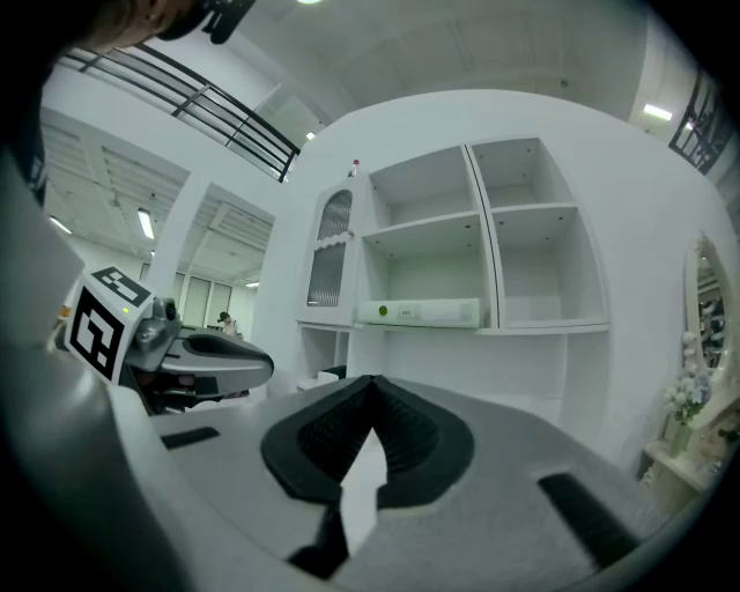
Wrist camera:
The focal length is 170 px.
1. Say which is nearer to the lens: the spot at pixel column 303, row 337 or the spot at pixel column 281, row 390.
spot at pixel column 303, row 337
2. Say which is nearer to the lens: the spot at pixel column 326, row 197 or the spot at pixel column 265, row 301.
spot at pixel column 326, row 197
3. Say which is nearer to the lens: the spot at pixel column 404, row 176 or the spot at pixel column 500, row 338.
spot at pixel column 500, row 338
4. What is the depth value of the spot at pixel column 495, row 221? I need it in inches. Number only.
16.8
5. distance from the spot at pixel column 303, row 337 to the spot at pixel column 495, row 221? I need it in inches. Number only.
31.4
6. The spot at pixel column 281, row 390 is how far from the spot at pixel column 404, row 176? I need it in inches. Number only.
56.7
